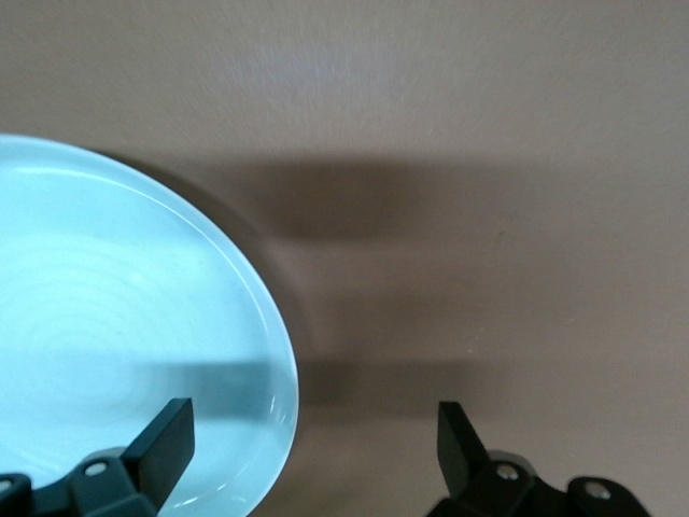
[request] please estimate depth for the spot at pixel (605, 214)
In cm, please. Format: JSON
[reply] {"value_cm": 15.6}
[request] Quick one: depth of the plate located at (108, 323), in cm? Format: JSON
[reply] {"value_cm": 16.5}
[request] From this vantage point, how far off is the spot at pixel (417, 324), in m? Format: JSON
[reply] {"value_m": 0.168}
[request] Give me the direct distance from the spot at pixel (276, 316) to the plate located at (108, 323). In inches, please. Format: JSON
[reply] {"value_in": 2.7}
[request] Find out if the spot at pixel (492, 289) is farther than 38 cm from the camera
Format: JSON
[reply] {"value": false}
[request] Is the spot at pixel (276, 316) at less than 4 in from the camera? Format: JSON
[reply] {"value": false}
